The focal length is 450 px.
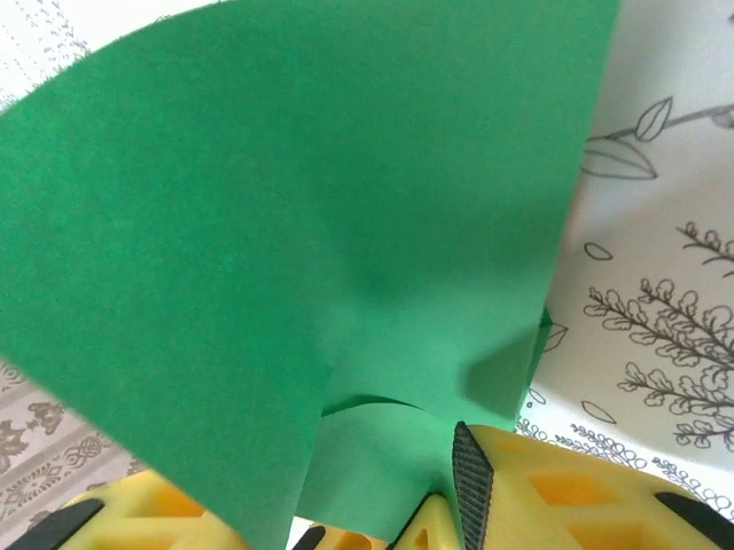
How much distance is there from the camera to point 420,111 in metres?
0.07

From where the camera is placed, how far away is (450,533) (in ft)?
0.45

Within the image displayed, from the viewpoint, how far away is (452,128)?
0.232 ft

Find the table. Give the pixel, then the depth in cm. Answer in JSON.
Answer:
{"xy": [665, 229], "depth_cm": 6.7}

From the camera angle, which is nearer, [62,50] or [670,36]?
[670,36]

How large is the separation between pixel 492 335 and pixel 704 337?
0.04m

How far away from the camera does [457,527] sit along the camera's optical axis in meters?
0.14

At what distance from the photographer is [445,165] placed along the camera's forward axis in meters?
0.07

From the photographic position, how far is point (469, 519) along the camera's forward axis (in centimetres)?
8.4

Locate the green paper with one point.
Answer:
[287, 229]

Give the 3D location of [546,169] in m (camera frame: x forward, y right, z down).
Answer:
(0.074, 0.029, -0.018)

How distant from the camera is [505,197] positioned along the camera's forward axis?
0.08 meters

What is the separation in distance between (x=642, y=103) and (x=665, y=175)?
0.43 inches

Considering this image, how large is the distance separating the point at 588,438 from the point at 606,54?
3.02 inches

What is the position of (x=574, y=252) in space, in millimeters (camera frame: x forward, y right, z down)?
(79, 36, -4)

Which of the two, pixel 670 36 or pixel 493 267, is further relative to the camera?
pixel 493 267

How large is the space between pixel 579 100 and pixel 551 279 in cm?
3.2

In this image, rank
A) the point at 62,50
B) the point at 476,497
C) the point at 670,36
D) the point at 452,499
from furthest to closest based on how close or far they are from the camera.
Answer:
the point at 62,50, the point at 452,499, the point at 476,497, the point at 670,36

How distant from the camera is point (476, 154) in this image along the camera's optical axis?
0.07 metres
